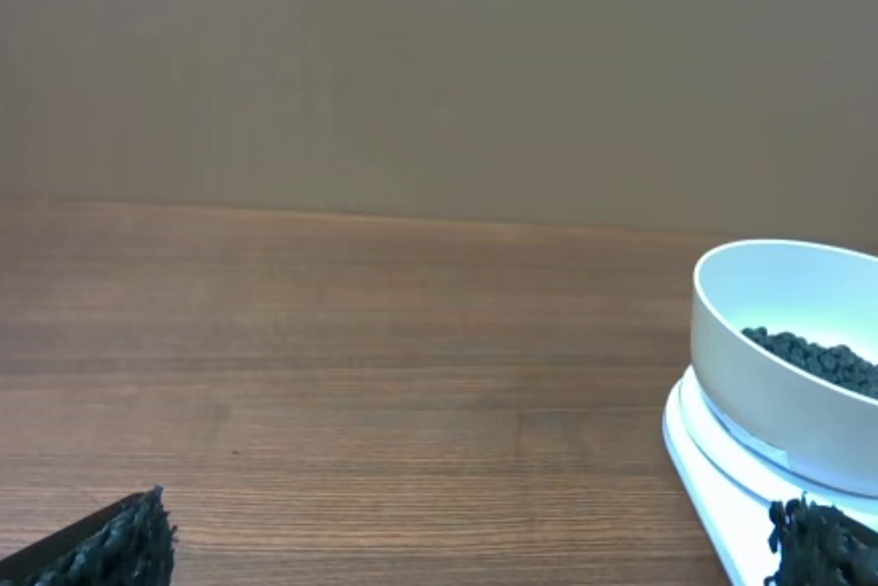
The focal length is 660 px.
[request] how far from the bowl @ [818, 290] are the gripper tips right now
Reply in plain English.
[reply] The gap from the gripper tips to the bowl @ [818, 290] is around 36.0 cm.
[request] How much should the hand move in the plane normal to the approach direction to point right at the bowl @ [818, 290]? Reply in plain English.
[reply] The in-plane displacement from the gripper axis to the bowl @ [818, 290] amounts to 19.7 cm right and 9.5 cm down.
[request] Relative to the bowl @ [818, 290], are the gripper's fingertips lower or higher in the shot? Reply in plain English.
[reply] The gripper's fingertips are lower in the shot.
